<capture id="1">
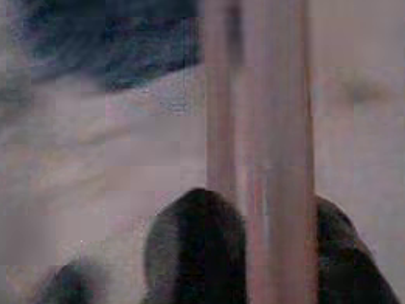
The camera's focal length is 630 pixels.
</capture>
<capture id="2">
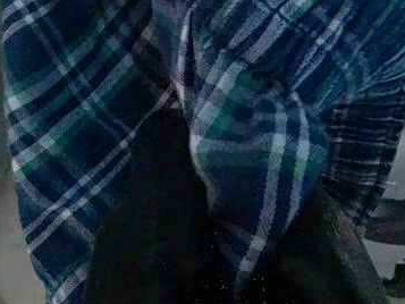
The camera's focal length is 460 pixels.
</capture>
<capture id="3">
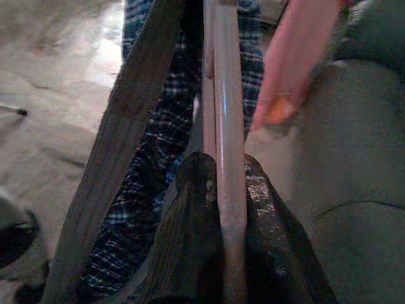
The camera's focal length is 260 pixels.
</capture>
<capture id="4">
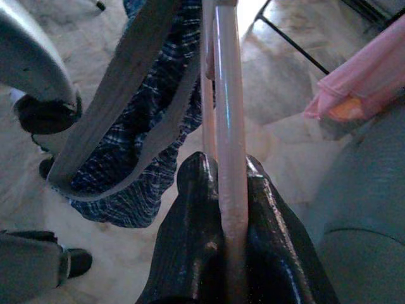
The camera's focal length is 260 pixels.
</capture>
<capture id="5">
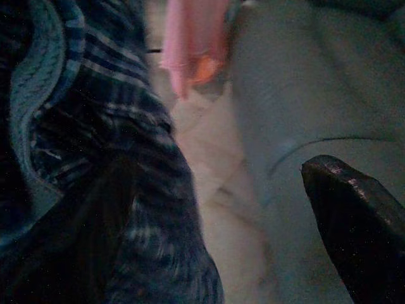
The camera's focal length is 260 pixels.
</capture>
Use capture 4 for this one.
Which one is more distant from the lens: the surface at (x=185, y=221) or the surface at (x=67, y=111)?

surface at (x=67, y=111)

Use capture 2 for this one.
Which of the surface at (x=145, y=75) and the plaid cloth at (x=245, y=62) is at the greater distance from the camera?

surface at (x=145, y=75)

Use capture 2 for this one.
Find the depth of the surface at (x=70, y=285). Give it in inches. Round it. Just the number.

4

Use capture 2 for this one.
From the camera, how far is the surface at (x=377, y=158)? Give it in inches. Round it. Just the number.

4

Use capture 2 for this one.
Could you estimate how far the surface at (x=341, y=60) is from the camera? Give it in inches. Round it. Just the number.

3

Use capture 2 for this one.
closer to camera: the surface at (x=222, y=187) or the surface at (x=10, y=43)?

surface at (x=222, y=187)

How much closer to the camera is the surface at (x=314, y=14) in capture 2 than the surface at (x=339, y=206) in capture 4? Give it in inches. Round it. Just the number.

21

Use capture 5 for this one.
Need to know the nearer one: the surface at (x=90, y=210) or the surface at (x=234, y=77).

surface at (x=90, y=210)

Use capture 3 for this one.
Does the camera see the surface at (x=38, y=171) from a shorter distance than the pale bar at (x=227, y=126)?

no

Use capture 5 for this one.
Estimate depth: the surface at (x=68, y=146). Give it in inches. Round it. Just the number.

4

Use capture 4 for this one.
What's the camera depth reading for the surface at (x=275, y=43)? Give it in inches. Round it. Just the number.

47

